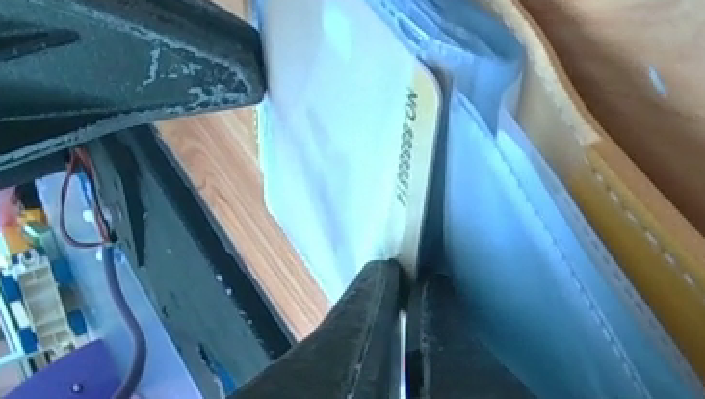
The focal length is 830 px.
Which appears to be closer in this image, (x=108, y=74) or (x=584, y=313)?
(x=584, y=313)

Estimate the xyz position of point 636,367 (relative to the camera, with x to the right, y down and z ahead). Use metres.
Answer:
(0.035, 0.020, 0.098)

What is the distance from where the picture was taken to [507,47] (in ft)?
0.354

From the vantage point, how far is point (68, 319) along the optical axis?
0.886m

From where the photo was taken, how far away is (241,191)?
260mm

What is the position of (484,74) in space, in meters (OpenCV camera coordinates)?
(0.018, -0.017, 0.108)

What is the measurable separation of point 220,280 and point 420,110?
0.729ft

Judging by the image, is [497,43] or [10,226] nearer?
[497,43]

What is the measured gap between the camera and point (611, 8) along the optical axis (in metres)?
0.097

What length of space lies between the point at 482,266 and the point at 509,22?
0.120ft

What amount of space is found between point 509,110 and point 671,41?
0.026m

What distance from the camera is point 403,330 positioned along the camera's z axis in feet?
0.404

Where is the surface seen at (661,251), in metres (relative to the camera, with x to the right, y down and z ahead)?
(0.036, 0.006, 0.093)

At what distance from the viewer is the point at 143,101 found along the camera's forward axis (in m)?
0.171

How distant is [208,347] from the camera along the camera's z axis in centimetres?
37.7

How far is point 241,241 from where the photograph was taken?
0.916ft

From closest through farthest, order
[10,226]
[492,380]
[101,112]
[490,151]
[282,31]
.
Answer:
[492,380] < [490,151] < [282,31] < [101,112] < [10,226]

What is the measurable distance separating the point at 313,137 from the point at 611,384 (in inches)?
3.02

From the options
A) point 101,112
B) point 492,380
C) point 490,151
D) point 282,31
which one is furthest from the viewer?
point 101,112

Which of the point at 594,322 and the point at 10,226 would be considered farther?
the point at 10,226

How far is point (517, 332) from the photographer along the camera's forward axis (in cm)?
11.9

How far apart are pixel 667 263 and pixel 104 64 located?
114 millimetres

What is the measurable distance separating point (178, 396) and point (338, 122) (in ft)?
1.316
